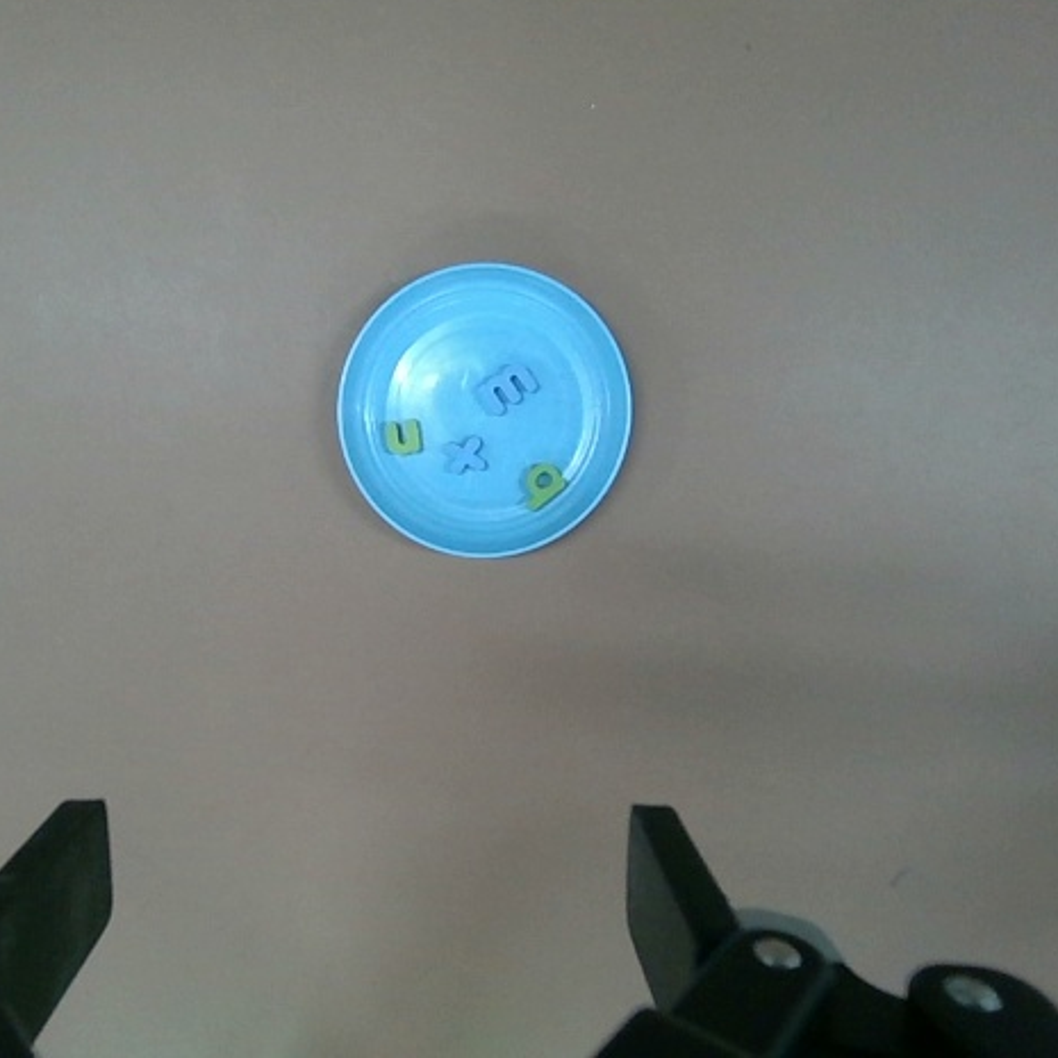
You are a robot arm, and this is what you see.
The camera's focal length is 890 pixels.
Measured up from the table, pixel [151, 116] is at 0.000 metres.
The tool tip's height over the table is 0.476 metres.
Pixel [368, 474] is 0.017 metres above the table.
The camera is 0.631 metres above the table.
